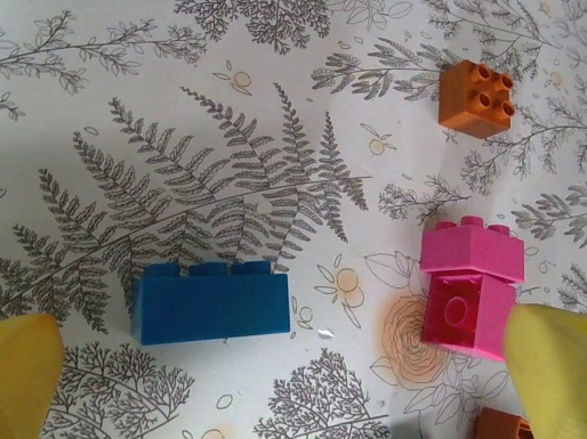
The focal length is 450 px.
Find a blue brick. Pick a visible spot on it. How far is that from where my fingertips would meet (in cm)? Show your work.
Where the fingertips would meet: at (282, 332), depth: about 9.4 cm
Blue brick: at (210, 303), depth: about 13.9 cm
Forward = object depth - fingertip depth = 13.9 - 9.4 = 4.5 cm
Right of the fingertips: about -2.1 cm
Down from the fingertips: about 0.8 cm
Straight-line distance = sqrt(forward^2 + right^2 + down^2) = sqrt(4.5^2 + (-2.1)^2 + 0.8^2) = 5.0 cm
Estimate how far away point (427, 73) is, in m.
0.246
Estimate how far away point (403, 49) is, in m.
0.243
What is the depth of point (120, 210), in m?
0.165
